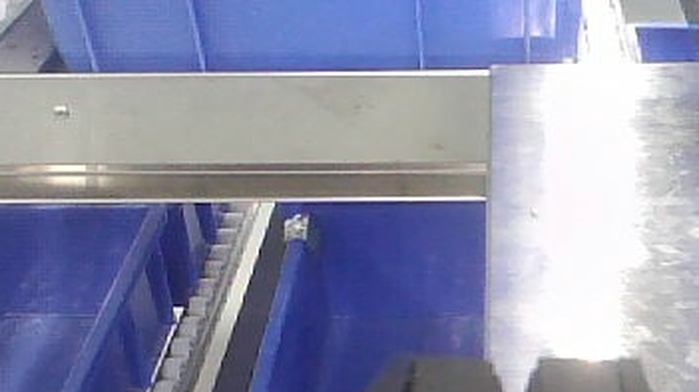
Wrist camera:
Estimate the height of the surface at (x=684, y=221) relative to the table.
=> roughly 0.000 m
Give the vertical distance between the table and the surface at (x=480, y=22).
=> roughly 0.017 m
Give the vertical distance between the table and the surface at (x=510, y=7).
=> roughly 0.027 m
